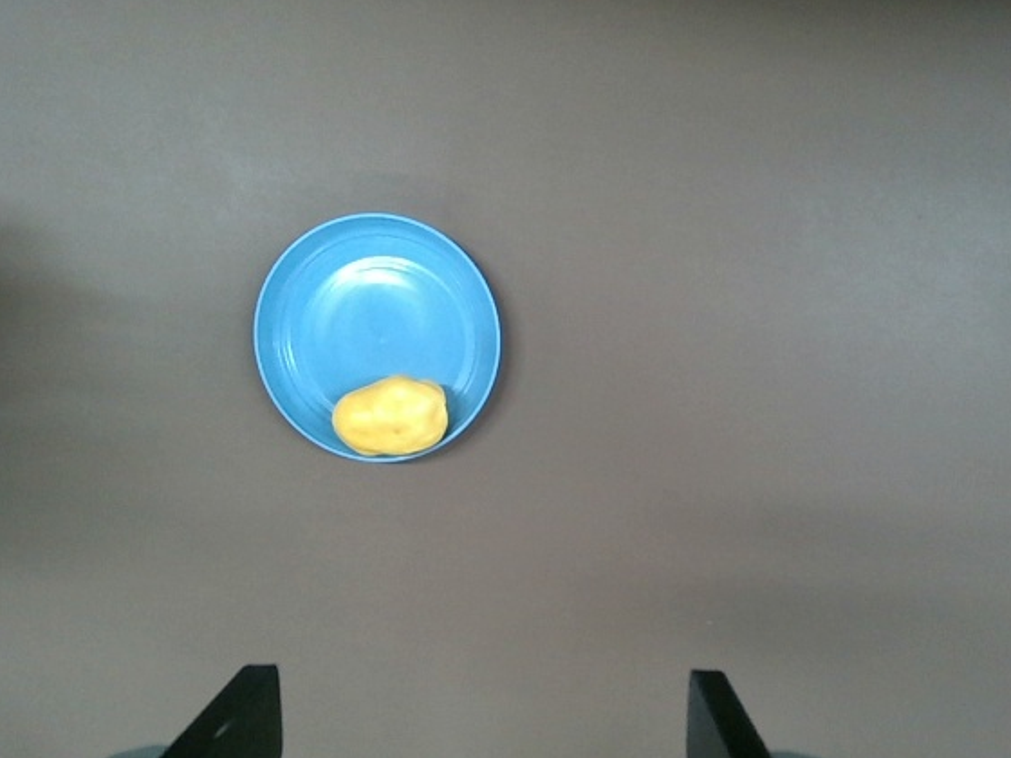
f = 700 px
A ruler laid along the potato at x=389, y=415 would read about 9 cm.
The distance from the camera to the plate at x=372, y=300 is 58 cm.
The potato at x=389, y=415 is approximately 6 cm in width.
